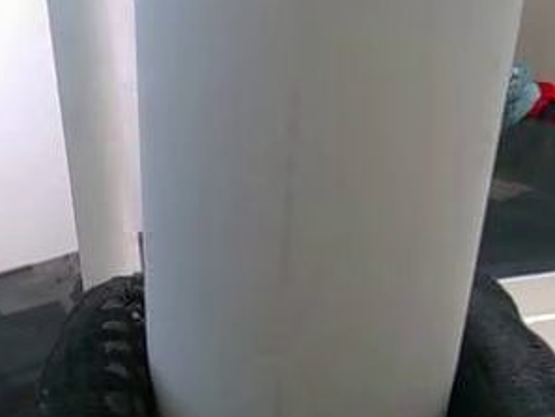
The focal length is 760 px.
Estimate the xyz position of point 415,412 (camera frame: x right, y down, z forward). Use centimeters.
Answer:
(1.2, 1.8, 6.6)

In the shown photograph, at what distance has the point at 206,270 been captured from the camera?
0.061 m

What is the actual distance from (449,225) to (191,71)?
0.023m

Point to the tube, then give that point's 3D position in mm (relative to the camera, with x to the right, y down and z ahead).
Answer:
[326, 273], at (4, 5, 58)

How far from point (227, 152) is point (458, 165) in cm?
1.8

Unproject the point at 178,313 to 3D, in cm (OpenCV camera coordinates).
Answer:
(-0.8, 0.9, 6.3)

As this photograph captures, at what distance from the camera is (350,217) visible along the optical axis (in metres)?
0.058

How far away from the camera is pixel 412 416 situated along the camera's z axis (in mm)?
66

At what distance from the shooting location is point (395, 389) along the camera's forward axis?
0.208ft

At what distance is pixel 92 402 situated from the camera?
0.065 meters

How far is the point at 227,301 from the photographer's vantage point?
0.198 ft

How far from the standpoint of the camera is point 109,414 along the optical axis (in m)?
0.064

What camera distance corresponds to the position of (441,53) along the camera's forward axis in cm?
5.7
